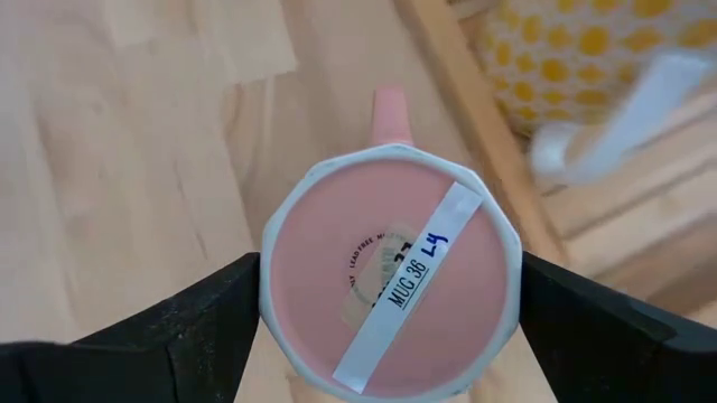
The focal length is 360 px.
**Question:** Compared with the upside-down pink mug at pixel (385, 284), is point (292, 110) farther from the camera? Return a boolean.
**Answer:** true

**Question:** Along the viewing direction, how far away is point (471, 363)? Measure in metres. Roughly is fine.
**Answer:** 0.09

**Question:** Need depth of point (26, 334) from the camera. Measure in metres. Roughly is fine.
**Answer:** 0.18

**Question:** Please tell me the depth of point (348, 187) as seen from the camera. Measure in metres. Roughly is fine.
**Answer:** 0.10

